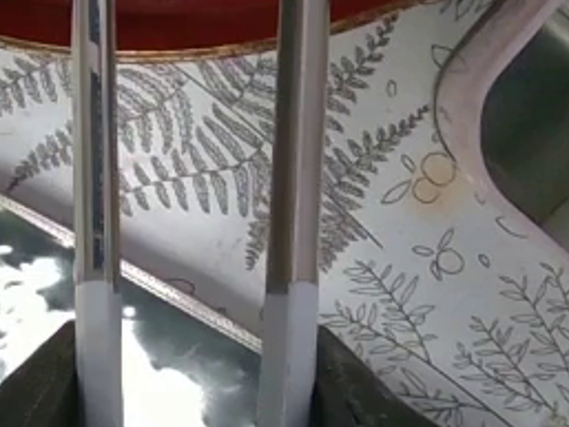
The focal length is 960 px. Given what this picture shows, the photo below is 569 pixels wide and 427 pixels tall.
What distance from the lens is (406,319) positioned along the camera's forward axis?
254mm

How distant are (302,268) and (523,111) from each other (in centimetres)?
13.6

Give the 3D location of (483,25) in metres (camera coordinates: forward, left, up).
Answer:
(0.235, -0.047, 0.045)

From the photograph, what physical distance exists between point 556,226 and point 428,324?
4.3cm

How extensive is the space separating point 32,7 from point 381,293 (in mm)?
114

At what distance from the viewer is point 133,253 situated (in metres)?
0.25

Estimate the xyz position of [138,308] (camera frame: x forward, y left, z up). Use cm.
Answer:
(25.4, 4.0, -2.5)

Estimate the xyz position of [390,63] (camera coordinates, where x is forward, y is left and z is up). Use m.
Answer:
(0.240, -0.025, 0.037)

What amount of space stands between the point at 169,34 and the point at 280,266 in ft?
0.38

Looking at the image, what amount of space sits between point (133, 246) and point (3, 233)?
3.5 cm

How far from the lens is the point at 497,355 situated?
0.835 ft

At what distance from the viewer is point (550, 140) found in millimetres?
238

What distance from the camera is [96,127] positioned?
0.12 m

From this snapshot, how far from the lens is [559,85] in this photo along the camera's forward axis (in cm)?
23.5

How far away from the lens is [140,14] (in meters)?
0.23

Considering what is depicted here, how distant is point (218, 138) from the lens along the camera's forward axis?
0.25m

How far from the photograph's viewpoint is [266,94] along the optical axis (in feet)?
0.80
